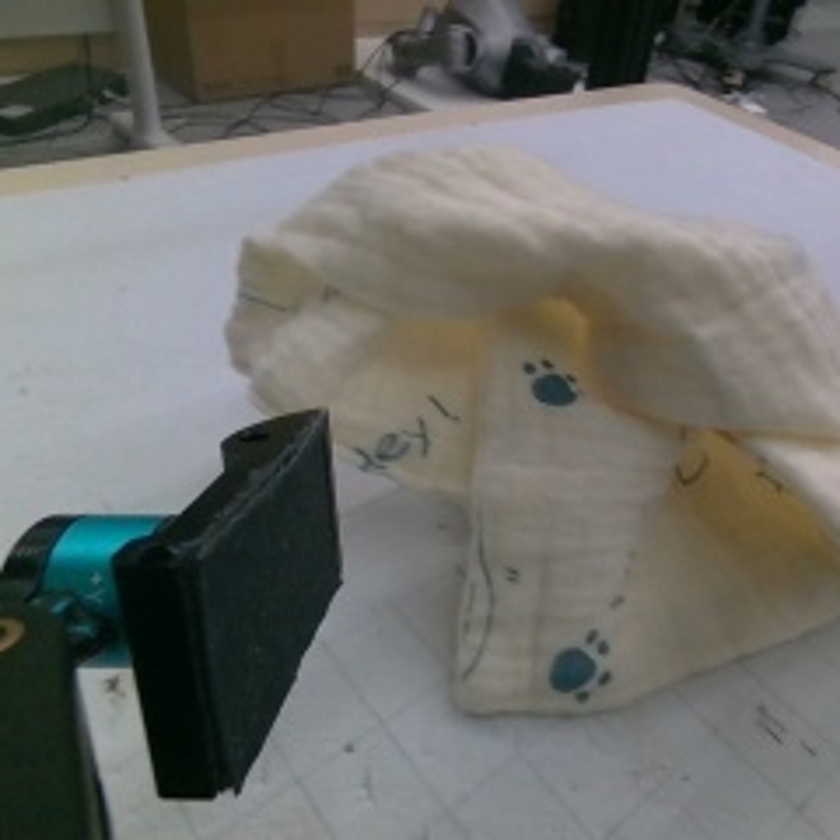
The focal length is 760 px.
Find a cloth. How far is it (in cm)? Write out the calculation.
Pixel: (579, 456)
Endpoints: (416, 156), (745, 651)
Span in the image = √((745 − 416)² + (651 − 156)²) = 594 px
Actual span ≈ 14.5 cm
Distance = focal length × actual span ÷ span in the image = 760 × 14.5 ÷ 594 = 18.6 cm
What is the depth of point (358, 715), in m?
0.165
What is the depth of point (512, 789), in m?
0.158
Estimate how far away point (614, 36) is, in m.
1.325
